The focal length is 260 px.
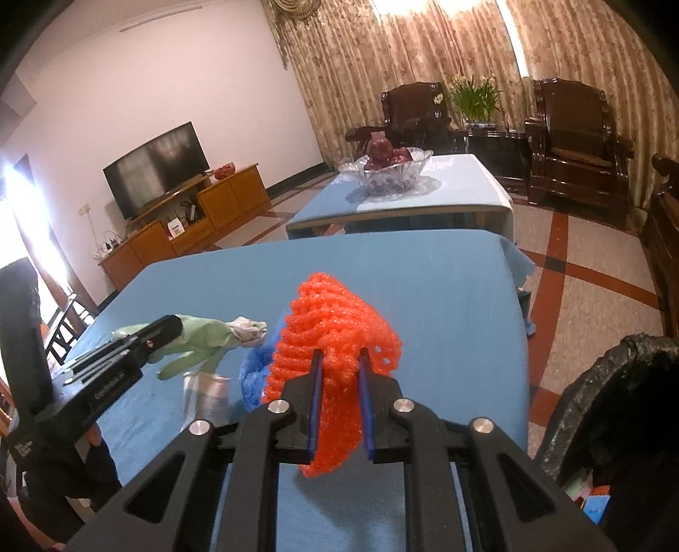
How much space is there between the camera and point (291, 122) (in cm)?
321.8

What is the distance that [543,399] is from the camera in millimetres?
533

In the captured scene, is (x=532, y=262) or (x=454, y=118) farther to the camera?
(x=454, y=118)

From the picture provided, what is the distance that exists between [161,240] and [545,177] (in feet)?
10.949

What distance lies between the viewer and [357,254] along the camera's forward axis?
446mm

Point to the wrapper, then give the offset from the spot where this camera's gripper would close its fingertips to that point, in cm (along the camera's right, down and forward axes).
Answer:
[208,395], offset (-11.9, 5.9, 7.2)

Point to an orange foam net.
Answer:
(331, 331)

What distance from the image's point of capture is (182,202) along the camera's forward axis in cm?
245.1

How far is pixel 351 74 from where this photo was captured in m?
2.434

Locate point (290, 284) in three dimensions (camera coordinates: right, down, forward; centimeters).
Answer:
(-8.3, -0.8, 43.1)

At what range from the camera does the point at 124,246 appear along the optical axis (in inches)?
75.23

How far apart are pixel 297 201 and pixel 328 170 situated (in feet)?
4.447

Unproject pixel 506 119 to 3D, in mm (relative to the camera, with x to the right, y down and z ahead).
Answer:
(1536, -1566, 1641)

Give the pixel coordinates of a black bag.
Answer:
[615, 404]

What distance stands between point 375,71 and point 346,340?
332.7 cm

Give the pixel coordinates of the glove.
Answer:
(208, 338)

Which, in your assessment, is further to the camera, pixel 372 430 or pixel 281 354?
pixel 281 354

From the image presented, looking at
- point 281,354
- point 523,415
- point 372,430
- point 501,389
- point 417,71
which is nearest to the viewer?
point 372,430

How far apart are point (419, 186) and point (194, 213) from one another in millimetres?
2760

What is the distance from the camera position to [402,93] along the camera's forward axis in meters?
2.092

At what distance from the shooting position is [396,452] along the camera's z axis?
62 millimetres
